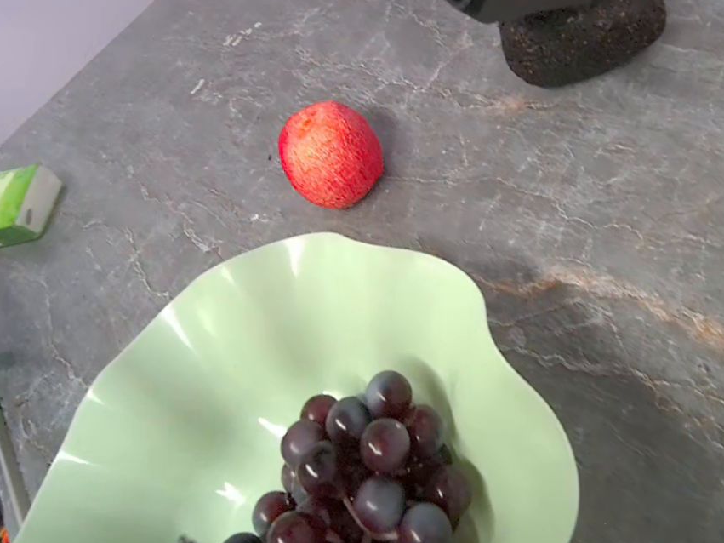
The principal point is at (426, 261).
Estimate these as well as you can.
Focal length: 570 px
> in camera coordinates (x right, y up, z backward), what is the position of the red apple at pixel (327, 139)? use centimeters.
(-6.0, 5.8, -30.9)
